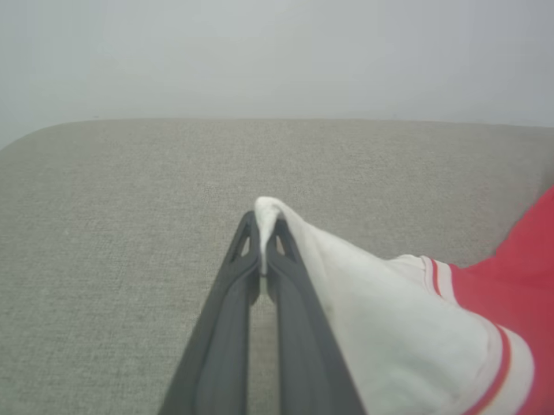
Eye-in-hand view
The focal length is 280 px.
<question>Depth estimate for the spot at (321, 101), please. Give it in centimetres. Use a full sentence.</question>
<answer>Measured from the camera, the spot at (321, 101) is 58.0cm away.</answer>
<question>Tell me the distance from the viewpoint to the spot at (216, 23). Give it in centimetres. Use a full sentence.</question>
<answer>The spot at (216, 23) sits 48.4cm from the camera.</answer>
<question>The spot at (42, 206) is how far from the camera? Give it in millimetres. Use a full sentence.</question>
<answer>The z-distance from the camera to the spot at (42, 206) is 253mm.</answer>
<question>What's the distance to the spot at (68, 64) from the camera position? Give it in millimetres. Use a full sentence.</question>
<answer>From the viewpoint of this photo, the spot at (68, 64) is 517mm away.</answer>
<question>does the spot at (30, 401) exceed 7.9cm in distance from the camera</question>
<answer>yes</answer>
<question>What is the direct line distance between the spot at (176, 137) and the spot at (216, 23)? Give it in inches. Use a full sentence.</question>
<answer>The Euclidean distance from the spot at (176, 137) to the spot at (216, 23) measures 10.6in.</answer>
